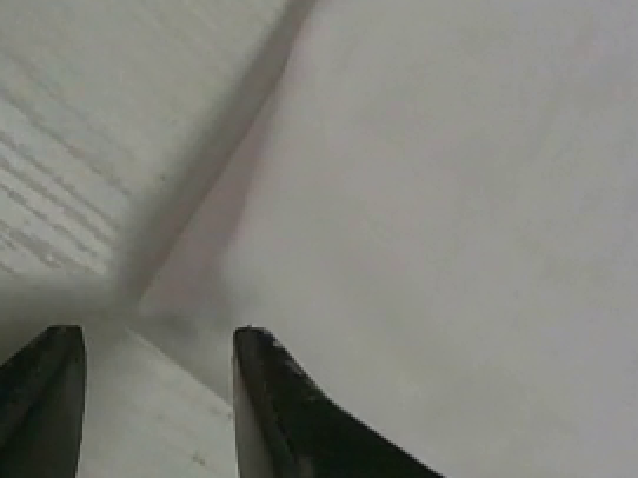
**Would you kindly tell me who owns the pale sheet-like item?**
Sorry, the photo can't tell.

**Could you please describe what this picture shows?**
It is a blurry close-up of a plain, pale sheet-like item, possibly cloth or paper, lying on a light surface with wood-like grain, with two dark gripper fingers at the bottom left.

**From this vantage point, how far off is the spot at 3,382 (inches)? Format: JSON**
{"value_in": 4}

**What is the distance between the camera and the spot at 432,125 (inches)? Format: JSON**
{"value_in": 8}

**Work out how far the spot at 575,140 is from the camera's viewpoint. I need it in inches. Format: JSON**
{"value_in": 10}

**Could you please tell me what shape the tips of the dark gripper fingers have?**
The dark fingers taper upward to narrow, blunt tips.

